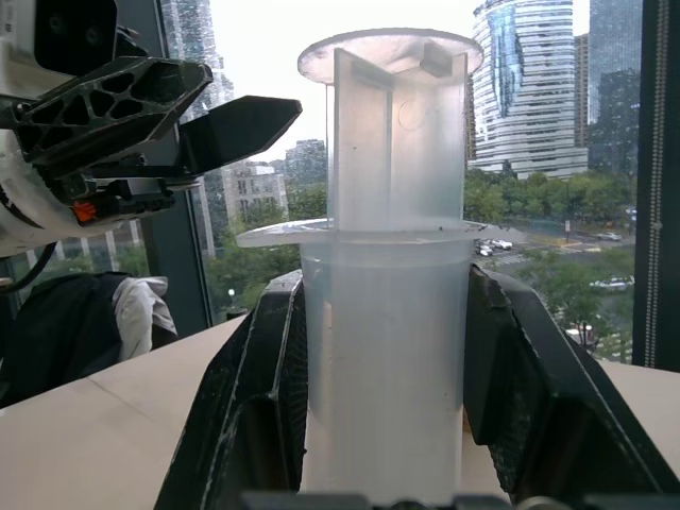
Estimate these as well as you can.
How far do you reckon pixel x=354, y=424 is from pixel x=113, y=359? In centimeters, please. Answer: 88.0 centimeters.
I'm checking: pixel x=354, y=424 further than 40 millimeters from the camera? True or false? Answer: True.
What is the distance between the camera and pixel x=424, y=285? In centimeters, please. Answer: 7.7 centimeters.
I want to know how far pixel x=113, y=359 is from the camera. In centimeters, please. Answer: 82.7 centimeters.
